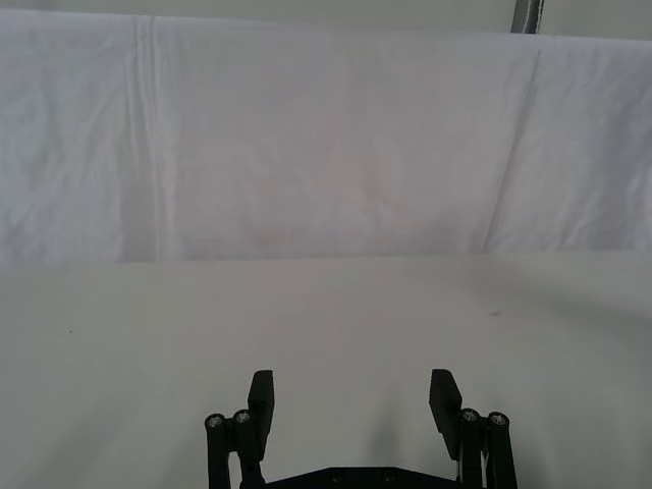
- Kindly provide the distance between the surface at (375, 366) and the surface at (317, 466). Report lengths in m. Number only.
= 0.114
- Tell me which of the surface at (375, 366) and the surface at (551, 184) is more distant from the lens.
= surface at (551, 184)
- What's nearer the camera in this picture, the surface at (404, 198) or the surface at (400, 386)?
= surface at (400, 386)
